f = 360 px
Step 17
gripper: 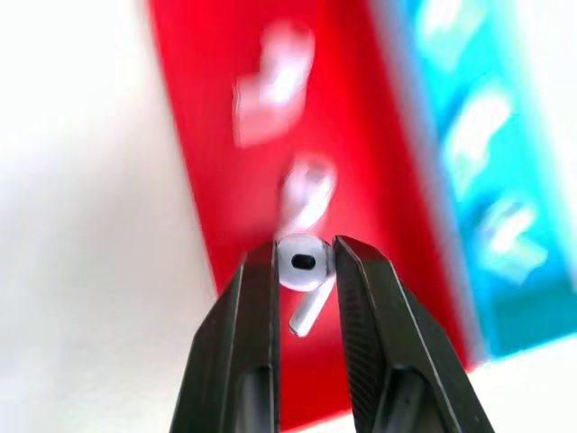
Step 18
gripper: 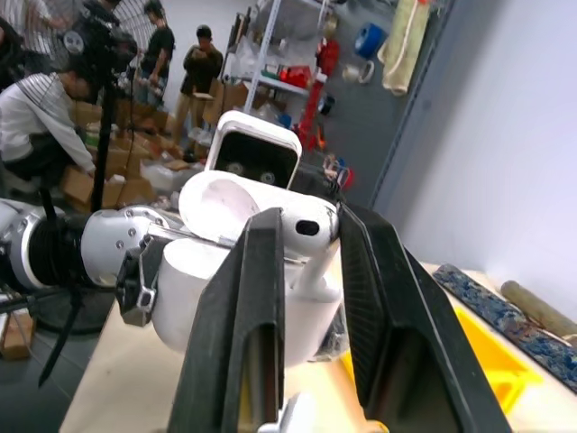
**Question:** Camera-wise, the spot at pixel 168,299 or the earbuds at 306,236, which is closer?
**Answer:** earbuds at 306,236

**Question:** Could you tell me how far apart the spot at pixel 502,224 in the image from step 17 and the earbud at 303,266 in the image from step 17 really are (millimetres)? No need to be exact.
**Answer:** 126

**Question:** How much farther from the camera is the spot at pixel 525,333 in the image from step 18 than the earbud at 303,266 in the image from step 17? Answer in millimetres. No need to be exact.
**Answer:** 494

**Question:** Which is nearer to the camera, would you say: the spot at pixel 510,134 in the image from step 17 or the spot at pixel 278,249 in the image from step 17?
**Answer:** spot at pixel 278,249 in the image from step 17

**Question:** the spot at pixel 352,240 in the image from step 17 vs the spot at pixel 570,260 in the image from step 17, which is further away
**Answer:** spot at pixel 570,260 in the image from step 17

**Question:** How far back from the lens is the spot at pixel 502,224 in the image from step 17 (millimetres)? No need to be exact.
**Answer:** 175

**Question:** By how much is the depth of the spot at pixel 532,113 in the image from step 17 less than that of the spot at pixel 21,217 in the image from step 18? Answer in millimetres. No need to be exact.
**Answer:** 81

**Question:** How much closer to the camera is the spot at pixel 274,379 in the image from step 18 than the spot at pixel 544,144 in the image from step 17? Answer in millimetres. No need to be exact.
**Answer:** 127

